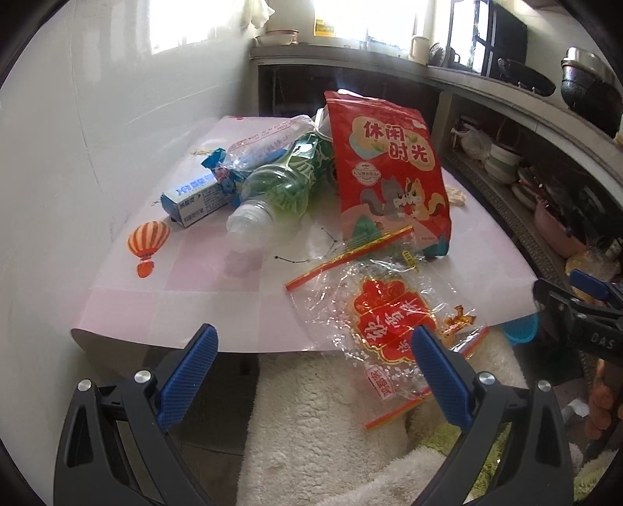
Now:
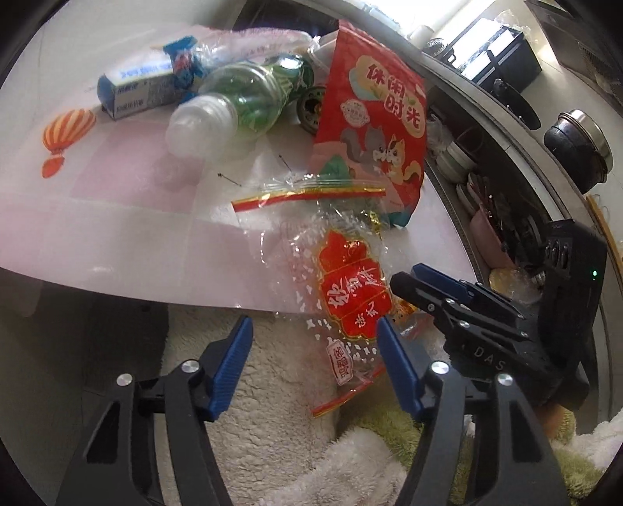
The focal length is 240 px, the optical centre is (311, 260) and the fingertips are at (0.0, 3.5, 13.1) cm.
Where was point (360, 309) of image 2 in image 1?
[402, 336]
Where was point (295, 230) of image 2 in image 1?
[335, 289]
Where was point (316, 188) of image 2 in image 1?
[346, 252]
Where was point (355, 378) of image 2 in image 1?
[398, 395]
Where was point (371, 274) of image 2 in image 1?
[415, 304]
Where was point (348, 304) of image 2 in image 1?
[387, 335]
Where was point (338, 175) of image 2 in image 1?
[367, 232]
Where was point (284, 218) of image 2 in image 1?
[325, 283]
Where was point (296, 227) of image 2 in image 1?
[336, 287]
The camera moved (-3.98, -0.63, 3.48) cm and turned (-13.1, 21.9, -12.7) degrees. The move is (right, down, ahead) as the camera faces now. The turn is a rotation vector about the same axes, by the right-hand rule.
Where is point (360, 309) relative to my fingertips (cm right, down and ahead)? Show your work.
Match in image 1: (402, 336)
Lens distortion: small
Without the rotation = (402, 336) rotated by (13.1, -21.9, 12.7) degrees = (294, 283)
Disparity in x = 294 − 360 = -66 px
Pixels from centre = 294 − 311 = -17 px
Depth = (focal length × move right − pixels from centre × move ahead) ÷ disparity = (240 × (-3.98) − (-17) × 3.48) ÷ (-66) = (-955.2 − (-59.16)) ÷ (-66) = -896.04 ÷ (-66) = 13.6 cm
Right of the camera = (x − centre x) × depth ÷ focal length = (360 − 311) × 13.6 ÷ 240 = 2.8 cm
Down from the camera = (y − centre y) × depth ÷ focal length = (309 − 260) × 13.6 ÷ 240 = 2.8 cm
From the fingertips = (right, down, depth) − fingertips = (2.8, 2.8, 13.6) − (0.0, 3.5, 13.1) = (2.8, -0.7, 0.5) cm
Between the fingers? maybe
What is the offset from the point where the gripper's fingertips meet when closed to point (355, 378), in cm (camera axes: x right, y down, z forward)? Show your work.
Match in image 1: (398, 395)
Lens distortion: too large to triangulate
Estimated depth ≈ 12.3 cm
Right of the camera ≈ 2.5 cm
Down from the camera ≈ 6.7 cm
From the fingertips = (right, down, depth) − fingertips = (2.5, 6.7, 12.3) − (0.0, 3.5, 13.1) = (2.5, 3.2, -0.8) cm
Between the fingers? no
